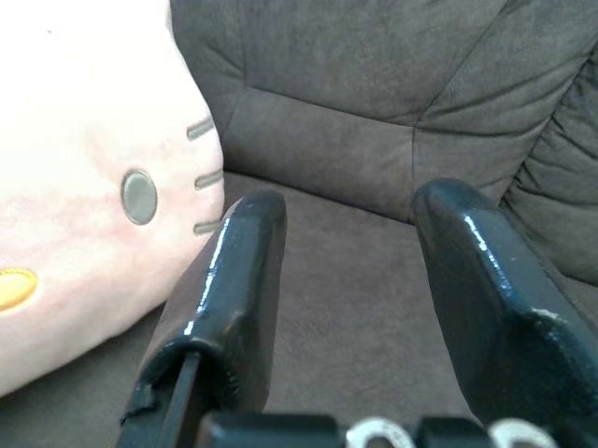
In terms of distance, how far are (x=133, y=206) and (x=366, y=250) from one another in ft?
0.894

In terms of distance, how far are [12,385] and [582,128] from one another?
1.914ft

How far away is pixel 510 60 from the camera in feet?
1.344

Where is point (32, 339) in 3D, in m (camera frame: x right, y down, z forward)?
(-0.177, 0.083, 0.248)

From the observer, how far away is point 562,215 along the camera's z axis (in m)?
0.458

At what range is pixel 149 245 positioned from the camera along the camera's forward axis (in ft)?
0.976

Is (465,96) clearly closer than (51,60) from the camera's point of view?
No

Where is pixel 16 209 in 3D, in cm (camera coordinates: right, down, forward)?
(-16.6, -0.3, 22.0)

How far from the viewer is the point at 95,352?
0.335 meters

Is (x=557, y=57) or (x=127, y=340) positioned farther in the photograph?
(x=557, y=57)

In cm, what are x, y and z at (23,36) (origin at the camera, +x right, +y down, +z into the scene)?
(-15.8, -10.2, 21.8)

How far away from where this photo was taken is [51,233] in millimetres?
237

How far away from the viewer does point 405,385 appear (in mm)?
338

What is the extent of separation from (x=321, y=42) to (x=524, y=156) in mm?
279

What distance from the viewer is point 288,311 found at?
0.375 m

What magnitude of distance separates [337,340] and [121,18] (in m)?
0.322

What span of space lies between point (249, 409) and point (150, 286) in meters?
0.272

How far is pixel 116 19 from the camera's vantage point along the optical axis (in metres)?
0.270

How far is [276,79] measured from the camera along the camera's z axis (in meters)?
0.469

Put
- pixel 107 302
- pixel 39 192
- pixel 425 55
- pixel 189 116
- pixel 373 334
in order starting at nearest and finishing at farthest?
1. pixel 39 192
2. pixel 107 302
3. pixel 189 116
4. pixel 373 334
5. pixel 425 55

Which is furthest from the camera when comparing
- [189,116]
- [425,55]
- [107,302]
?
[425,55]

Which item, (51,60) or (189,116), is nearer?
(51,60)

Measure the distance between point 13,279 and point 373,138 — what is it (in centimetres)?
38.4
